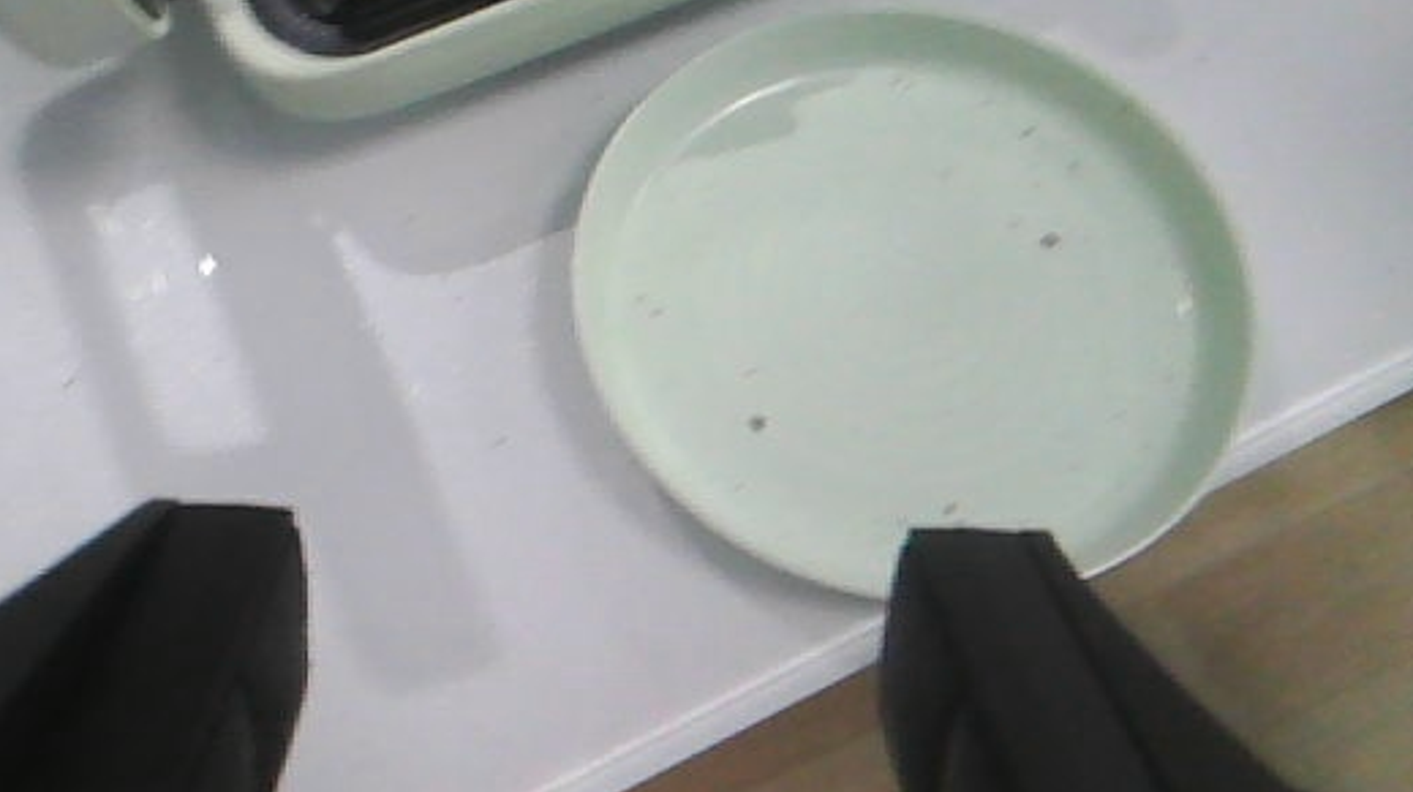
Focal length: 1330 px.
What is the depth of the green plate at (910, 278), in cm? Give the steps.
Physical size ~ 18.3 cm
Edges: (581, 333), (1239, 266)
Size in the image = sqrt((1239 - 581)**2 + (333 - 266)**2) = 661 px
Depth = focal length * physical size / size in the image = 1330 * 18.3 / 661 = 36.8 cm
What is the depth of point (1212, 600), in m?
1.139
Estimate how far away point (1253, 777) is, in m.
0.080
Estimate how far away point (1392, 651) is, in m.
1.120
